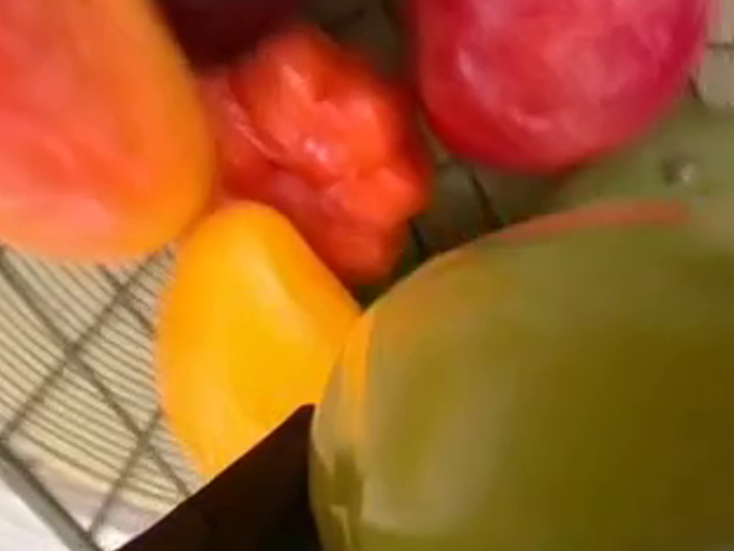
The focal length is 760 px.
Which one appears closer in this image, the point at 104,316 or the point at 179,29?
the point at 179,29

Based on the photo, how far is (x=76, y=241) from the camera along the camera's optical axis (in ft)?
0.495

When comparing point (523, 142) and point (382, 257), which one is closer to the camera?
point (523, 142)

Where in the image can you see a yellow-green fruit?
[718, 462]

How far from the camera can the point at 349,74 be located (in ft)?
0.645

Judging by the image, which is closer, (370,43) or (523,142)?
(523,142)

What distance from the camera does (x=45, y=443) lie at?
0.301m

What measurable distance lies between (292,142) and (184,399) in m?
0.070

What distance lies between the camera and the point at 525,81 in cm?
17.9

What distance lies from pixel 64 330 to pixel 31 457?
0.062 meters

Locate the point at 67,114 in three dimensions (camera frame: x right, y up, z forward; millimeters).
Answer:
(-54, 29, 139)

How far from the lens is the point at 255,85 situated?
0.194 meters

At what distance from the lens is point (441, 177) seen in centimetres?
24.9

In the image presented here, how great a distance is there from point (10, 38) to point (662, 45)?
0.134 m

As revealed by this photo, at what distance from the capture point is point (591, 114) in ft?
0.594

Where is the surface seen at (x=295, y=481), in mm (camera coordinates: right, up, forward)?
(-8, -22, 80)

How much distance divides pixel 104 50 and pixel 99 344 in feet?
0.551

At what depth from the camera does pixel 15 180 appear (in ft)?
0.453
